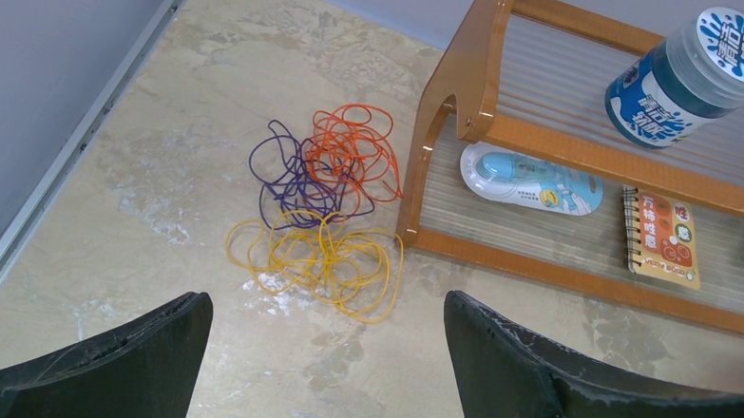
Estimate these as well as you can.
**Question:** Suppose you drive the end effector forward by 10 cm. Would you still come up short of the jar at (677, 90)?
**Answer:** Yes.

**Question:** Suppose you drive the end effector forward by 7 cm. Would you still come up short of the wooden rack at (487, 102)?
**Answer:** Yes.

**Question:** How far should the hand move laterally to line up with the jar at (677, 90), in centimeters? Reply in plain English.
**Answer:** Measured left/right from the fingertips, the jar at (677, 90) sits 21.8 cm right.

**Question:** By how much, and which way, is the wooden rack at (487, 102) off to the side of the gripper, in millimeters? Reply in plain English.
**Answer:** Seen from the wrist camera, the wooden rack at (487, 102) is offset from the fingertips by 100 mm right.

